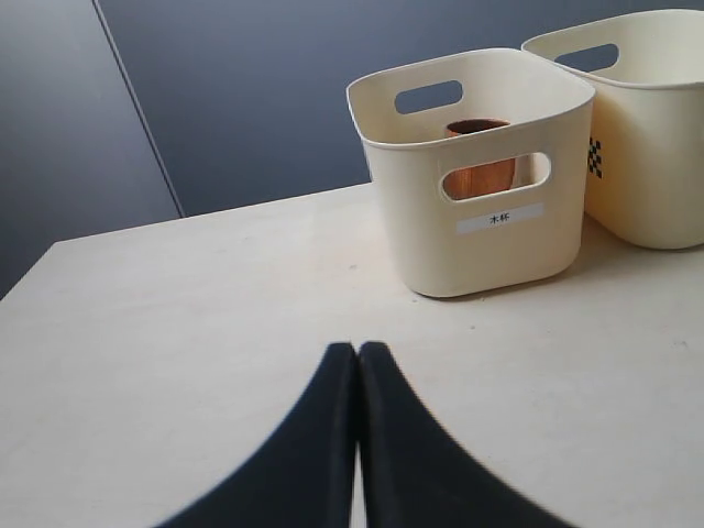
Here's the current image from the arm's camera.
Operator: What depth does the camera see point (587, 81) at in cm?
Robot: 46
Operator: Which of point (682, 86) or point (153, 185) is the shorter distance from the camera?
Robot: point (682, 86)
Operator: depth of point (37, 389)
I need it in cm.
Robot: 48
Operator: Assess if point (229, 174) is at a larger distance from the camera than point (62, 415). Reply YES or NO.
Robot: YES
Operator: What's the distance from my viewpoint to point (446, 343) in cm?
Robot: 43
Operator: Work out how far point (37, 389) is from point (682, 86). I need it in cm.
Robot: 58
